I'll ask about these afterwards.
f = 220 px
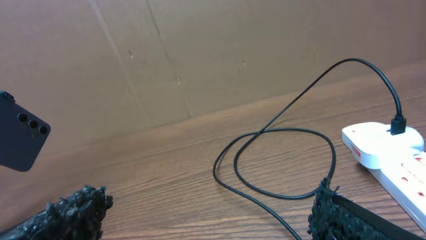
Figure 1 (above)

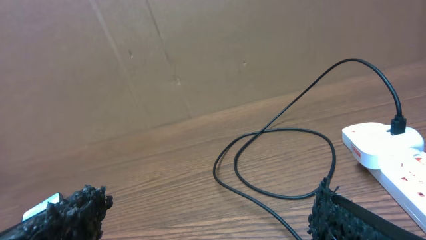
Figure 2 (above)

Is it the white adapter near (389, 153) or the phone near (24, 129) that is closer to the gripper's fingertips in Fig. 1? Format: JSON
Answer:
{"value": "white adapter"}
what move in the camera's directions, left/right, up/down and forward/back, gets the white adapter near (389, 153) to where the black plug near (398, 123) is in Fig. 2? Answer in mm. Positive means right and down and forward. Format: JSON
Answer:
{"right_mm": 10, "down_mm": -36, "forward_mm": 0}
